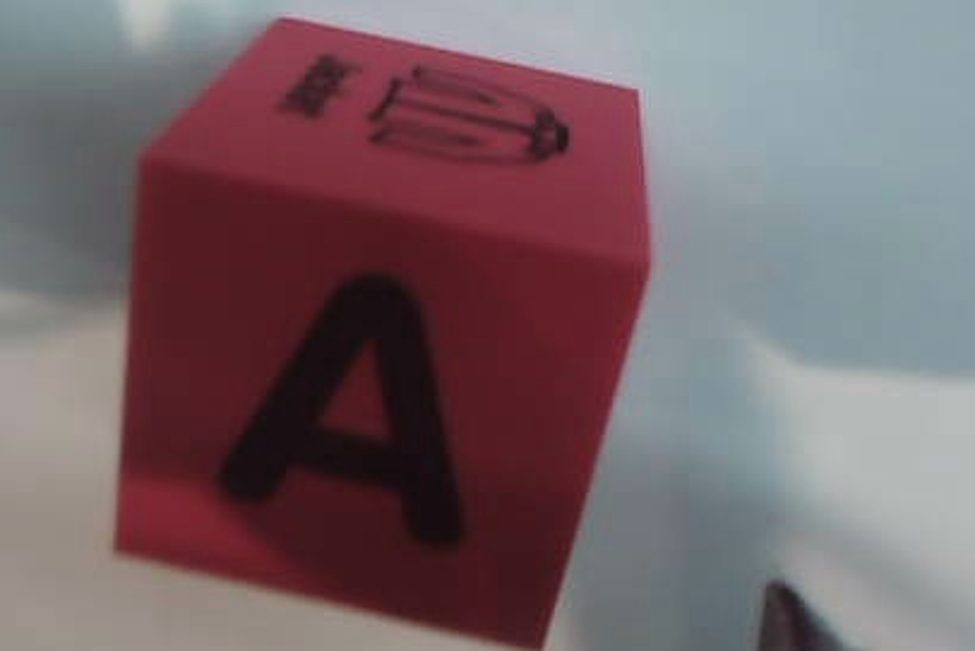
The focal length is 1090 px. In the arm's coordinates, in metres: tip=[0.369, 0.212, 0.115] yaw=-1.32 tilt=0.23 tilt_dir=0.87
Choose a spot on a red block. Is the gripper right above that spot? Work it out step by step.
Red block: pixel (390, 255)
Going straight down, the gripper lands at: (383, 452)
Error right in the picture ≈ 0.001 m
Error up in the picture ≈ 0.024 m
Picture right, in the arm's axes = (cos(yaw), sin(yaw)) = (cos(-1.32), sin(-1.32)) = (0.248, -0.969)
Picture up, in the arm's axes = (-sin(yaw), cos(yaw)) = (0.969, 0.248)
Move = error right * picture right + error up * picture up = 0.001 * (0.248, -0.969) + 0.024 * (0.969, 0.248) = (0.024, 0.005) m
New position = tip + move = (0.369, 0.212) + (0.024, 0.005) = (0.393, 0.217) m
Length of the move = sqrt(0.024^2 + 0.005^2) = 0.025 m
Lined up (within 0.02 m)? 0.025 >= 0.02, so no
